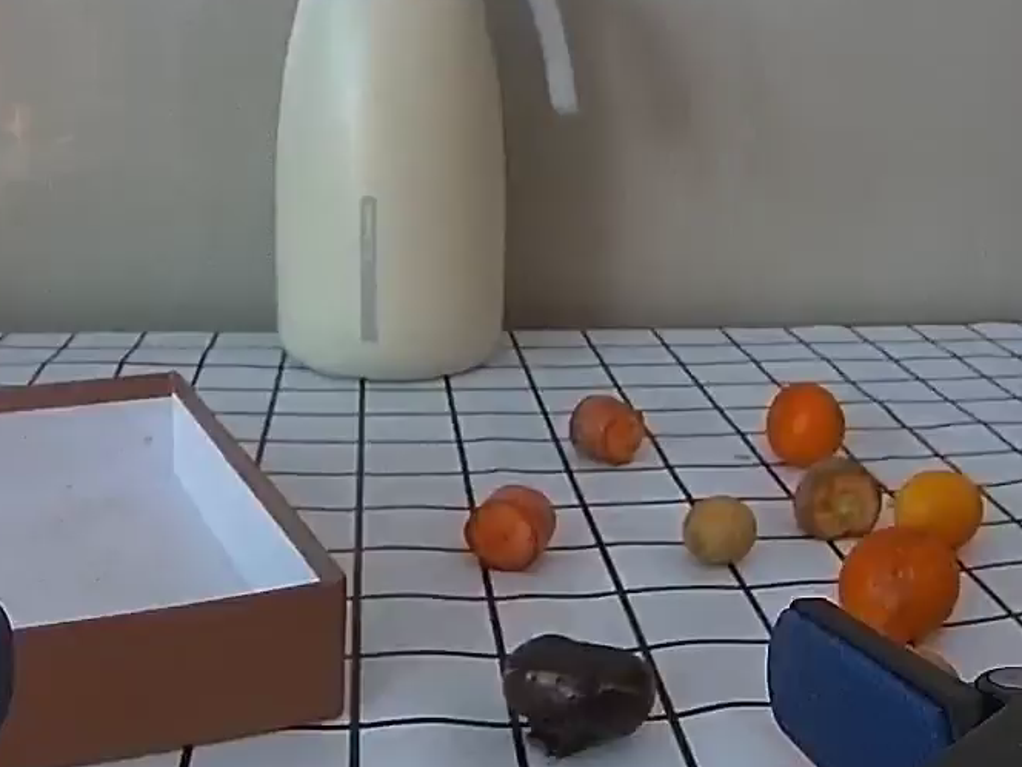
Would a camera move just long enough to touch the cream thermos jug be too short to touch the dark wrinkled fruit located at (579, 693)? No.
From the viewpoint of someone standing in front of the camera but facing toward the lens, on which side, right or left, does the cream thermos jug sit relative to the dark wrinkled fruit located at (579, 693)? Right.
In a camera frame with z pointing forward, is the z-offset from the cream thermos jug to the dark wrinkled fruit located at (579, 693) positive or negative? Negative.
If a scanner bar swept this photo starting at its right side, which would it pass over sooner, the cream thermos jug or the dark wrinkled fruit located at (579, 693)? The dark wrinkled fruit.
Suppose the image is rotated 180 degrees. Which of the cream thermos jug or the dark wrinkled fruit located at (579, 693) would end up nearer the bottom edge? The cream thermos jug.
